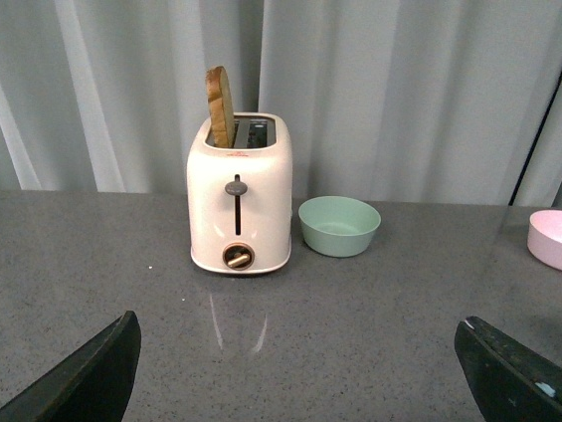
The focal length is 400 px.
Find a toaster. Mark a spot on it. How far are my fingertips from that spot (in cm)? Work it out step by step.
Where the fingertips would meet: pixel (294, 328), depth ≈ 10.2 cm
Toaster: pixel (238, 184), depth ≈ 43.3 cm
Forward = object depth - fingertip depth = 43.3 - 10.2 = 33.1 cm
Right of the fingertips ≈ -3.2 cm
Down from the fingertips ≈ -8.6 cm
Straight-line distance = sqrt(forward^2 + right^2 + down^2) = sqrt(33.1^2 + (-3.2)^2 + (-8.6)^2) = 34.3 cm
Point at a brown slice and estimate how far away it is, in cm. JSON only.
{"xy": [221, 105], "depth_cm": 48.1}
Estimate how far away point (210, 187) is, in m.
0.452
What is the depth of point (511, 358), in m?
0.080
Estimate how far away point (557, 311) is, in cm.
48.1
